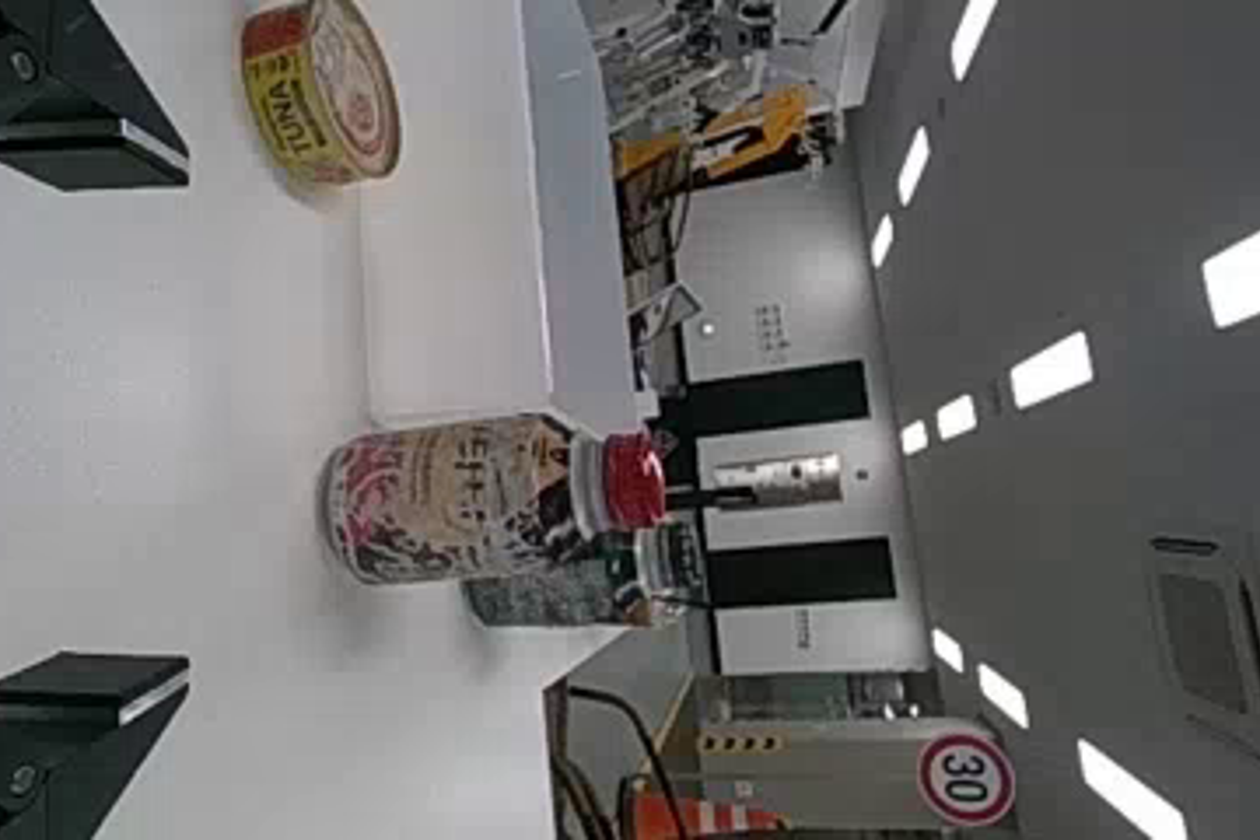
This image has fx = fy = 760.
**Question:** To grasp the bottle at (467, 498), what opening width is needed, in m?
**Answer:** 0.066 metres.

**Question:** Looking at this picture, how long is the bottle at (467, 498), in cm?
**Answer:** 14.1 centimetres.

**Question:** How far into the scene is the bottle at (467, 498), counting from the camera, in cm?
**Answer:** 30.9 centimetres.

